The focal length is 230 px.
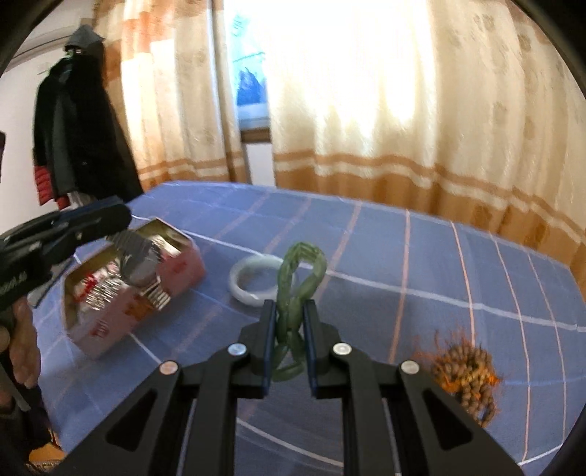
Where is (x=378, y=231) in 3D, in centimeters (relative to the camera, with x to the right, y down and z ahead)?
(14.1, -2.9, 31.9)

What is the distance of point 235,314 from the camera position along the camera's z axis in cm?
22.1

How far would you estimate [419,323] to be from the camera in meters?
0.188

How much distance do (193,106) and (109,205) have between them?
2.683 ft

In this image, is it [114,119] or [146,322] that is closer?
[146,322]

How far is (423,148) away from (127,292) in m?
0.743

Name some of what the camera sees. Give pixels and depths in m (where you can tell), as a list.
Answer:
- green bead bracelet (302, 271)
- cloth (403, 256): 0.269 m
- open pink tin box (176, 271): 0.236 m
- white jade bangle (256, 280)

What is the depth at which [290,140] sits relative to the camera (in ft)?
2.329

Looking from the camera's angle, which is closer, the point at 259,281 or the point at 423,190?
the point at 259,281

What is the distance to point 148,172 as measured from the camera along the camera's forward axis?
99.8 cm

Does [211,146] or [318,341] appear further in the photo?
[211,146]

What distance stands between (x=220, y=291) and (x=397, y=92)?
2.324 feet

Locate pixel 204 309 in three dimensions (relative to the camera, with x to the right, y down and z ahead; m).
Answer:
(-0.088, 0.065, 0.228)

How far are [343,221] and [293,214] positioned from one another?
8.5 centimetres

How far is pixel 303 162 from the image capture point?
760 mm

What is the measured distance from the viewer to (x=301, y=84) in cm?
59.1

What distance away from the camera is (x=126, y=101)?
768mm

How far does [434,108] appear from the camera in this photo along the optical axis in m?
0.422
